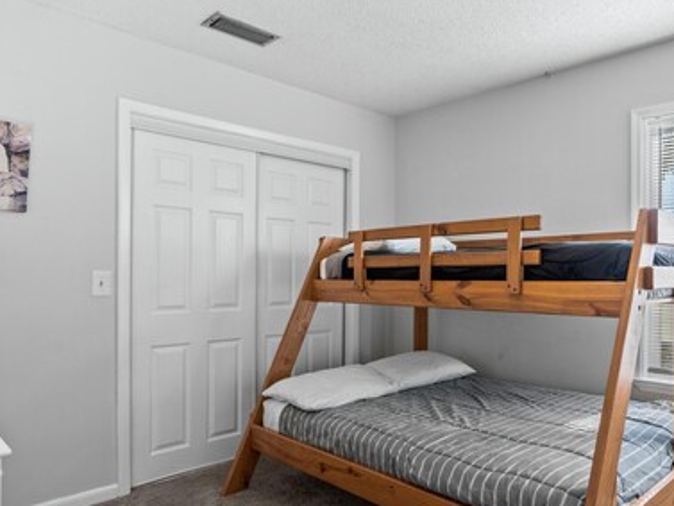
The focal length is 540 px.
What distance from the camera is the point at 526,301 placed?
189 cm

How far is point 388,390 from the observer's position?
2889 mm

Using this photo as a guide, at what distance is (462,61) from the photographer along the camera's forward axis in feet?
10.0

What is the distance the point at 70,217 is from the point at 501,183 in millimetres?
2413

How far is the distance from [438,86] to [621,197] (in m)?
1.39

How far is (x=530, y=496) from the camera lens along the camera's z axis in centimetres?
158

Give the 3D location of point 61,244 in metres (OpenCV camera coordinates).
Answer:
(-1.26, -0.03, 2.80)

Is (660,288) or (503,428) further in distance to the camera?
(503,428)

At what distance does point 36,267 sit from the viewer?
2.74 m

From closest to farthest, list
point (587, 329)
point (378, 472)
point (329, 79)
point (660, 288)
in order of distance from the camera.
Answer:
point (660, 288)
point (378, 472)
point (587, 329)
point (329, 79)

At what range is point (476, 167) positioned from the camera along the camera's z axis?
11.7 ft

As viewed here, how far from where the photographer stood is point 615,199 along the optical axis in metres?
2.77

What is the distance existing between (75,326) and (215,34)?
1605 millimetres

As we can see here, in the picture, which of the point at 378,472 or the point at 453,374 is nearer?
the point at 378,472

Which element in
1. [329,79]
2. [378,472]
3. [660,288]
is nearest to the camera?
[660,288]

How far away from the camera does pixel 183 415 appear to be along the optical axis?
3.23 metres

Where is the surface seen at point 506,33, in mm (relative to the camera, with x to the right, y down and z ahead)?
(863, -1106, 2634)

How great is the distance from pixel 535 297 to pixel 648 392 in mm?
1319

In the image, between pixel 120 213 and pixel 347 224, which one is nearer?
pixel 120 213

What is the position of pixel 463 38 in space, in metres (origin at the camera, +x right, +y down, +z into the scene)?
(0.67, -1.11, 2.75)

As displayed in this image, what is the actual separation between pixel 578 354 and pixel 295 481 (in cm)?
173

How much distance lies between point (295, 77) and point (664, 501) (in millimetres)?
2985

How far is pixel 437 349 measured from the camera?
3766 mm
